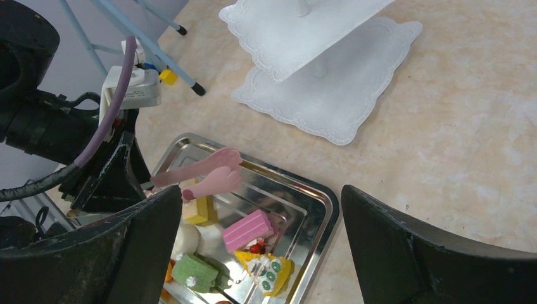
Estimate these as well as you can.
How much left-right adjustment before the fingers are lined up with the pink pastry in centimetres? Round it.
Something like 2 centimetres left.
How big is the sideways gap from the hand to the steel tray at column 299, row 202, and which way in centimetres? Round it.
5 centimetres right, more or less.
Given the gripper's current pointing direction, how far ahead of the fingertips is the steel tray in centimetres? Round it.
12 centimetres or so.
